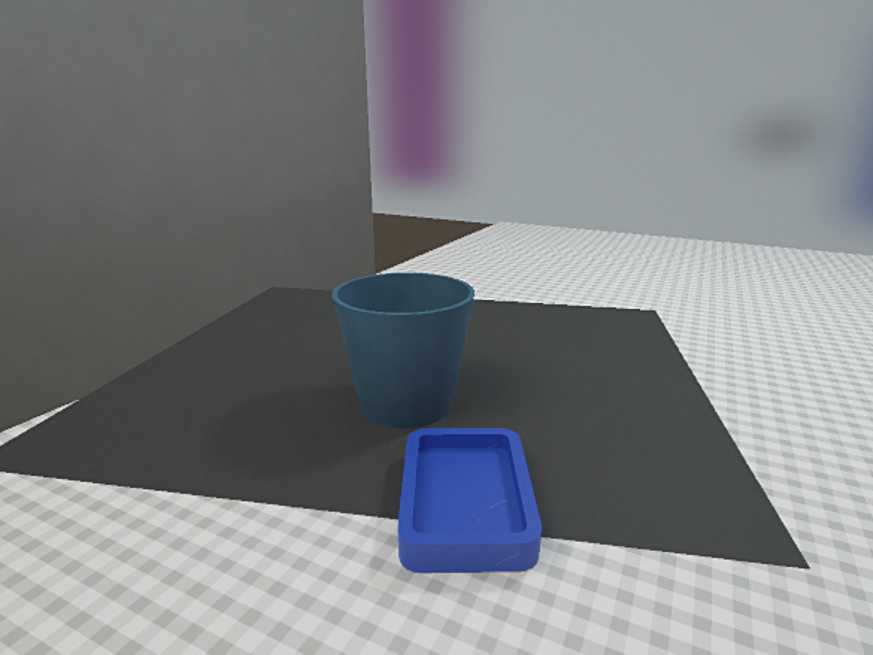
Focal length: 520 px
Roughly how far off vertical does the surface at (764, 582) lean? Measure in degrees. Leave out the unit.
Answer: 90
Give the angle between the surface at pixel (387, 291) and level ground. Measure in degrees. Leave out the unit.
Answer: 80
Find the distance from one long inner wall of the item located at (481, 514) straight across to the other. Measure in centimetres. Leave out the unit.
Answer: 4.9
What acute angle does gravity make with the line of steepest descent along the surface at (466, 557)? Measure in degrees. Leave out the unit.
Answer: 0
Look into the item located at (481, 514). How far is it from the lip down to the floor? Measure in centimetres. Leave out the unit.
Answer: 0.9
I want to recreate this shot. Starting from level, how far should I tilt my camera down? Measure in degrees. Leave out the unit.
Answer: 21
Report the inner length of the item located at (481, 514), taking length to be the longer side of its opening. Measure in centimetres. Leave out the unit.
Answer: 7.5
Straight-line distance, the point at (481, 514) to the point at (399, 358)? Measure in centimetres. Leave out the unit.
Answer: 9.8
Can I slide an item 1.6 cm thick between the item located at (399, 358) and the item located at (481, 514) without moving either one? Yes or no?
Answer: Yes.
